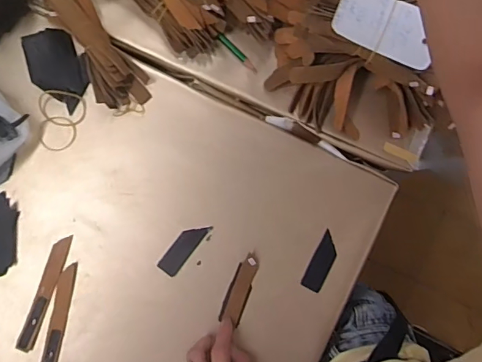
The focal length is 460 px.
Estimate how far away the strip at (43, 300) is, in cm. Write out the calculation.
Opposite edges: (65, 237), (22, 351)
Physical span: about 13.0 cm
Span in pixels = sqrt((65 - 22)^2 + (351 - 237)^2) = 122 px
Distance = focal length * physical span / span in pixels = 460 * 13.0 / 122 = 49.0 cm
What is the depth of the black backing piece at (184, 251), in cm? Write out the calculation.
Opposite edges: (210, 226), (170, 276)
Physical span: about 6.9 cm
Span in pixels = sqrt((210 - 170)^2 + (276 - 226)^2) = 64 px
Distance = focal length * physical span / span in pixels = 460 * 6.9 / 64 = 49.6 cm
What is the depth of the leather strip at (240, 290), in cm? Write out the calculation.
Opposite edges: (253, 252), (229, 318)
Physical span: about 7.5 cm
Span in pixels = sqrt((253 - 229)^2 + (318 - 252)^2) = 70 px
Distance = focal length * physical span / span in pixels = 460 * 7.5 / 70 = 49.3 cm
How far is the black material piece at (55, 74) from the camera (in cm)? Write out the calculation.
Opposite edges: (42, 30), (70, 115)
Physical span: about 9.8 cm
Span in pixels = sqrt((70 - 42)^2 + (115 - 30)^2) = 89 px
Distance = focal length * physical span / span in pixels = 460 * 9.8 / 89 = 50.7 cm
